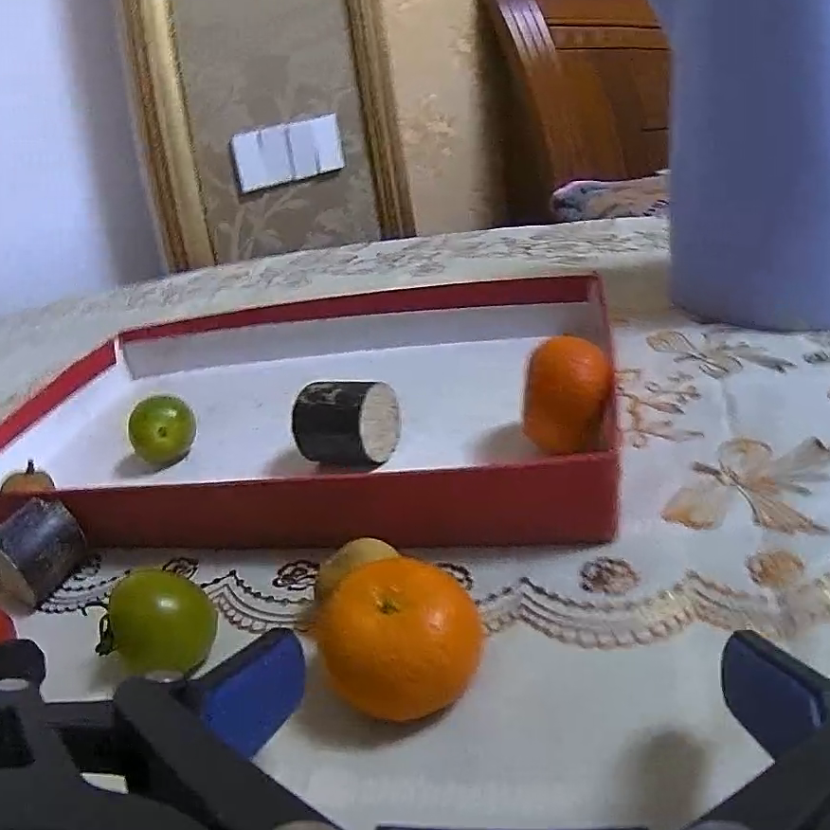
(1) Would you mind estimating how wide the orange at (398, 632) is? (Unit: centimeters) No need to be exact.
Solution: 4 centimeters
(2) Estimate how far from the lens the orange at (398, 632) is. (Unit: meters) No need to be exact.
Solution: 0.17 meters
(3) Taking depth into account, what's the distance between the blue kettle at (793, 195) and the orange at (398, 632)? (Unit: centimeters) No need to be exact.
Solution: 32 centimeters
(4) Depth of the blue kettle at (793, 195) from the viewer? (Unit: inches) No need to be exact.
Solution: 14 inches
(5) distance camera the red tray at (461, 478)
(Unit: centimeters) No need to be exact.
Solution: 22 centimeters
